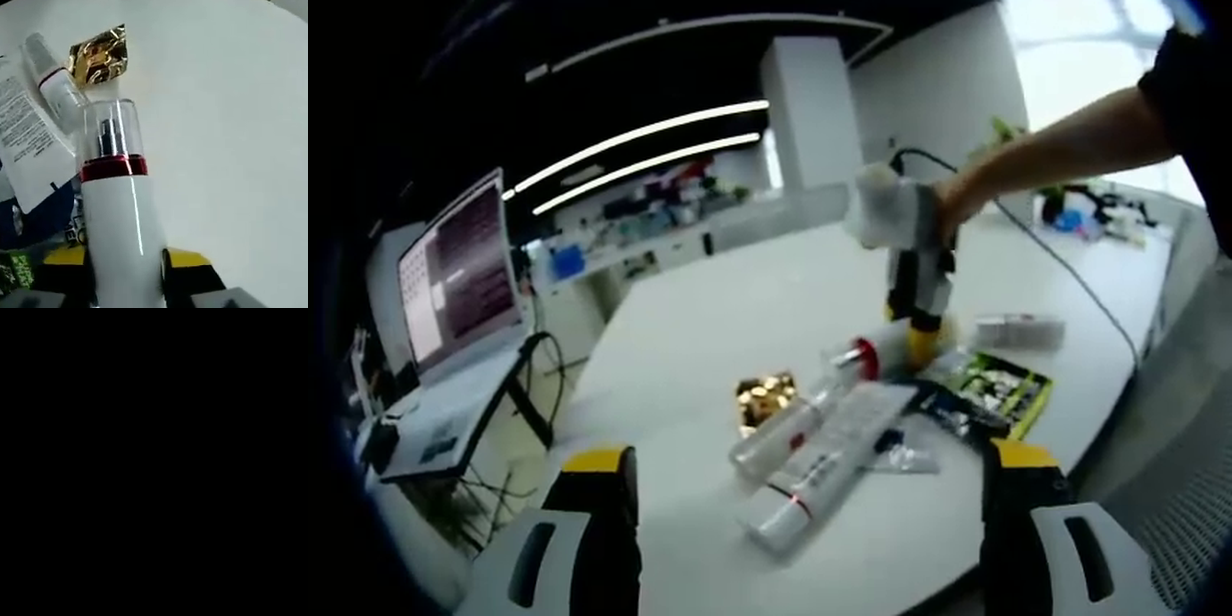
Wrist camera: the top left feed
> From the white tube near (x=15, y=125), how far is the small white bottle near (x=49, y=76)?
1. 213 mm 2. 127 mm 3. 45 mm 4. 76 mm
3
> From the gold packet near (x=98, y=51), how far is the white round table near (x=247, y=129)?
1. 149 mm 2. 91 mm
1
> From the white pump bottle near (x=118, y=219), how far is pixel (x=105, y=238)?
12 mm
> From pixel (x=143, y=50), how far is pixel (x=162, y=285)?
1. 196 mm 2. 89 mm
1
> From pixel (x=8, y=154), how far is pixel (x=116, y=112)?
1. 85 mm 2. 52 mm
1
